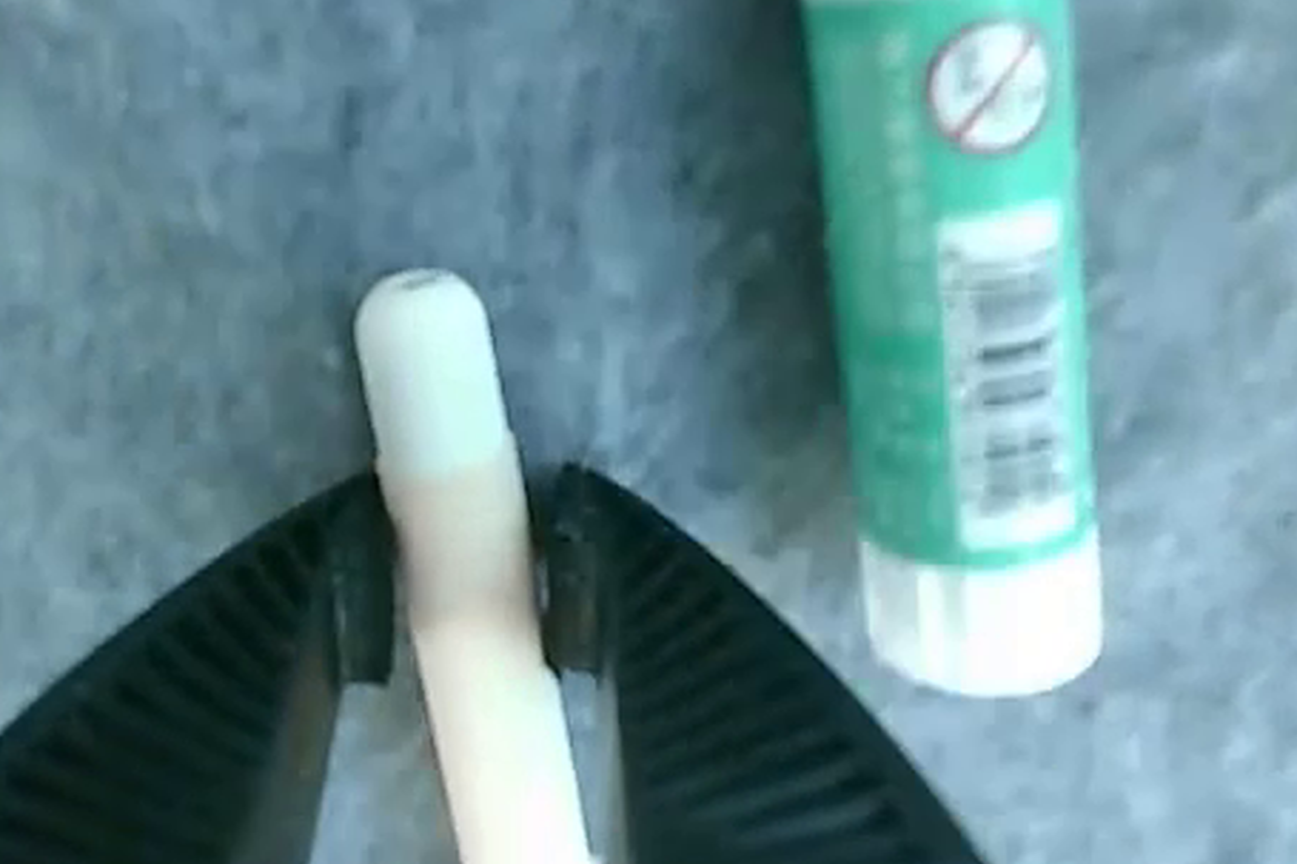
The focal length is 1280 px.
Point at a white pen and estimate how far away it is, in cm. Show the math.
Location: (437, 414)
Endpoints: (411, 628), (534, 603)
Size in the image = sqrt((534 - 411)^2 + (628 - 603)^2) = 126 px
Real size: about 1.1 cm
Depth = focal length * real size / size in the image = 1280 * 1.1 / 126 = 11.2 cm
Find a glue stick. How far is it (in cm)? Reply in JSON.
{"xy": [947, 152], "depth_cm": 9.5}
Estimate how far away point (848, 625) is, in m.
0.12
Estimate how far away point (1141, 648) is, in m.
0.13
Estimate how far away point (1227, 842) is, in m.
0.13
